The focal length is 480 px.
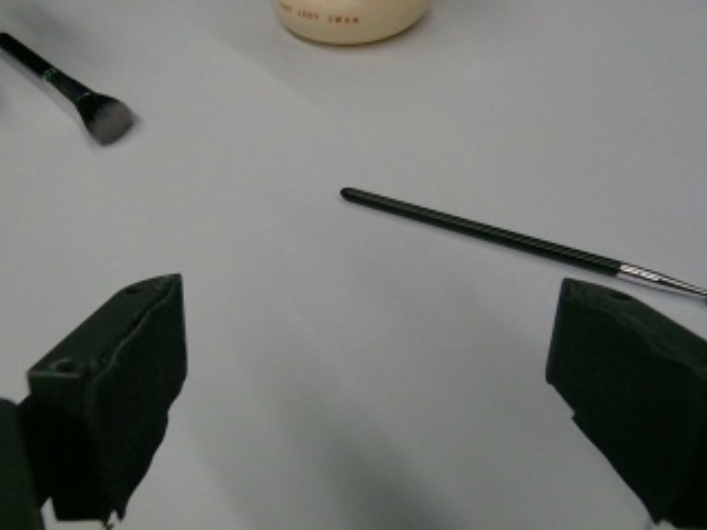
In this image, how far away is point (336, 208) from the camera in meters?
0.215

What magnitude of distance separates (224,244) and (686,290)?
18.0cm

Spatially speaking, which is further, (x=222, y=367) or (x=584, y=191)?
(x=584, y=191)

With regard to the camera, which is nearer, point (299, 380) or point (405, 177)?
point (299, 380)

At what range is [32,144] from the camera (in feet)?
0.834

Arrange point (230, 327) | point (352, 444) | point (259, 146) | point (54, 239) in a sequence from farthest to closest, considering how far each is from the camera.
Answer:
point (259, 146), point (54, 239), point (230, 327), point (352, 444)

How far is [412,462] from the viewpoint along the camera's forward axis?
0.150 m

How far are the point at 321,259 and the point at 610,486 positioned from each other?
0.123 m

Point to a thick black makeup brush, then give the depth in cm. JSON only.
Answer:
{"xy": [67, 89], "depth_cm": 26.0}

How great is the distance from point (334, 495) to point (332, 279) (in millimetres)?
80

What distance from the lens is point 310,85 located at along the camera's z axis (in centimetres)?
27.4

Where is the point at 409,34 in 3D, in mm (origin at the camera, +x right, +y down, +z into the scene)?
(35, -144, 302)

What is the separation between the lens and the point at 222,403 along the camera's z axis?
6.41 inches

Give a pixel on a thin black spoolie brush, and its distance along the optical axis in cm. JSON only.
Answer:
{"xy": [549, 244], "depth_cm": 19.6}

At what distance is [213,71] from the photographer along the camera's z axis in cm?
28.8

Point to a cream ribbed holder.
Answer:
(352,18)

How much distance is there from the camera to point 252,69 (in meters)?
0.287

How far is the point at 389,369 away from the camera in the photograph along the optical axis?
0.553ft

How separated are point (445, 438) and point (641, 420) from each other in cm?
8.5

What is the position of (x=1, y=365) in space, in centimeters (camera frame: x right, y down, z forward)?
(-13.5, 3.9, 17.4)
